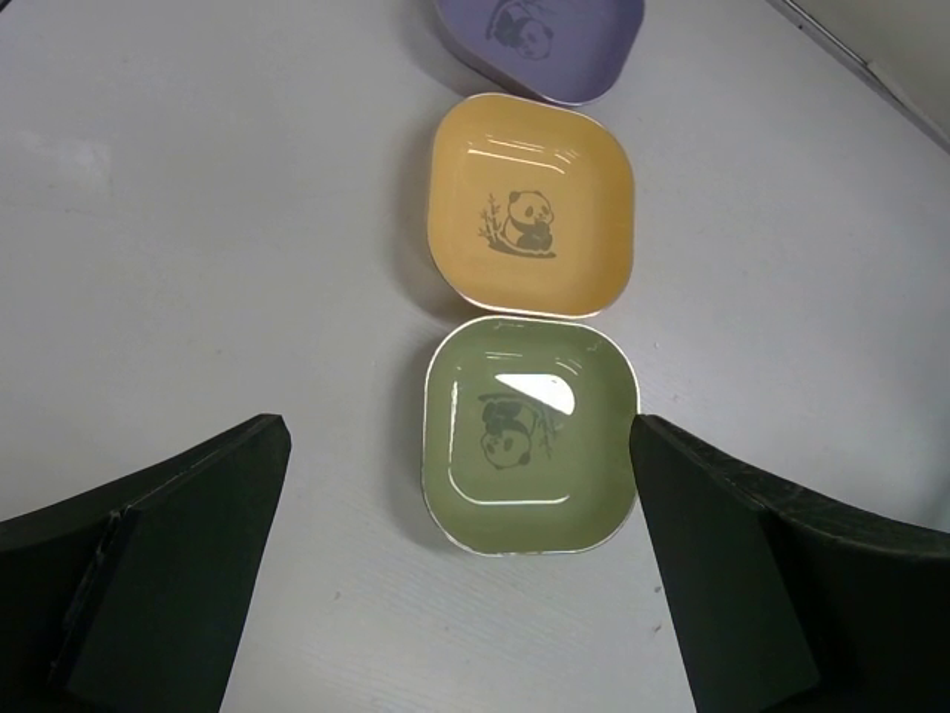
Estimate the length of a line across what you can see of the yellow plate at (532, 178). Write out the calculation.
Physical span ≈ 14.1 cm
Edges: (429, 196), (633, 215)
Span in pixels = √((633 - 429)² + (215 - 196)²) = 205 px
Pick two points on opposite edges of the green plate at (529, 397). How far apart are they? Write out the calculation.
Physical span ≈ 14.6 cm
Edges: (528, 553), (532, 320)
Span in pixels = √((532 - 528)² + (553 - 320)²) = 233 px
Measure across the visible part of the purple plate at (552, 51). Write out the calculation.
Physical span ≈ 12.6 cm
Edges: (454, 52), (628, 52)
Span in pixels = 628 - 454 = 174 px
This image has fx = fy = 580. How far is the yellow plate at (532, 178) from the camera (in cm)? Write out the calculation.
Distance from the camera = focal length × physical span / span in pixels = 580 × 14.1 / 205 = 39.9 cm
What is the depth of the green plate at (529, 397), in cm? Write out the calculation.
Distance from the camera = focal length × physical span / span in pixels = 580 × 14.6 / 233 = 36.3 cm
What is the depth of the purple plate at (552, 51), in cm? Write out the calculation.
Distance from the camera = focal length × physical span / span in pixels = 580 × 12.6 / 174 = 42.0 cm
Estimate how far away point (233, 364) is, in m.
0.336
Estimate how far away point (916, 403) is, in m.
0.497
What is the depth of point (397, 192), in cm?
37.8
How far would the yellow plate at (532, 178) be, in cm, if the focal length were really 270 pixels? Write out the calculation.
Distance from the camera = focal length × physical span / span in pixels = 270 × 14.1 / 205 = 18.6 cm
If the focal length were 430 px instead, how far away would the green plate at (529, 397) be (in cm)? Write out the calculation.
Distance from the camera = focal length × physical span / span in pixels = 430 × 14.6 / 233 = 26.9 cm
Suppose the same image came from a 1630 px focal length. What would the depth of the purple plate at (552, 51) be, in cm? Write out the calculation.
Distance from the camera = focal length × physical span / span in pixels = 1630 × 12.6 / 174 = 118.0 cm
